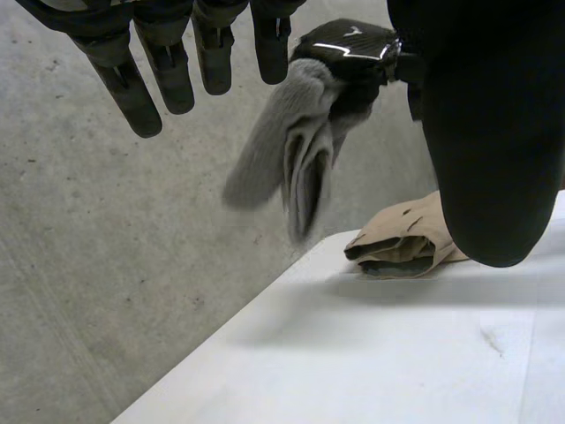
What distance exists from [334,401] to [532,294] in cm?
26.1

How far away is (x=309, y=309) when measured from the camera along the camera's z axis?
61.0cm

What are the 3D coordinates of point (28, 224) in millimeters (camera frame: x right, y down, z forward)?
(-390, 15, 526)

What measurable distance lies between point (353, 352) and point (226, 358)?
240mm

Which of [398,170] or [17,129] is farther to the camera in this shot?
[398,170]

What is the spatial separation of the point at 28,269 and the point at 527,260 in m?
0.715

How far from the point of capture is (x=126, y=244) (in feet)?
2.036

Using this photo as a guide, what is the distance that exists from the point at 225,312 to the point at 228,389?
0.835 feet

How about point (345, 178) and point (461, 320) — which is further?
point (345, 178)

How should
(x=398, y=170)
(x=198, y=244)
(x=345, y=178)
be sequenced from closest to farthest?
(x=198, y=244) < (x=345, y=178) < (x=398, y=170)

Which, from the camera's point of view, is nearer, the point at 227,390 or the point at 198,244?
the point at 227,390

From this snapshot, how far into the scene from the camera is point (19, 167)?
0.532 m

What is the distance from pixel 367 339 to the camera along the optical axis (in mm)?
454

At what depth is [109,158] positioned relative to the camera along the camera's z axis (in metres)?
0.627

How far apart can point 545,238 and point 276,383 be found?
1.416 feet

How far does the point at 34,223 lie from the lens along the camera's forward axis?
53.2cm

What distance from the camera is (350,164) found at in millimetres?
1160

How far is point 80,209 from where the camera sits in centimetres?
57.9

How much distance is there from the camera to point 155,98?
710 mm

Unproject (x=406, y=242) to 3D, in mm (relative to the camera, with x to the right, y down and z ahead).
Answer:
(205, 46, 577)

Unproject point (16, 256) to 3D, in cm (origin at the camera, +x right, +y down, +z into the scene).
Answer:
(-39.6, 6.2, 50.9)

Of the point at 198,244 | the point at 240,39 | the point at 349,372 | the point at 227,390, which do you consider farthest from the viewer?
the point at 240,39

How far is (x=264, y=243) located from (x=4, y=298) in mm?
501
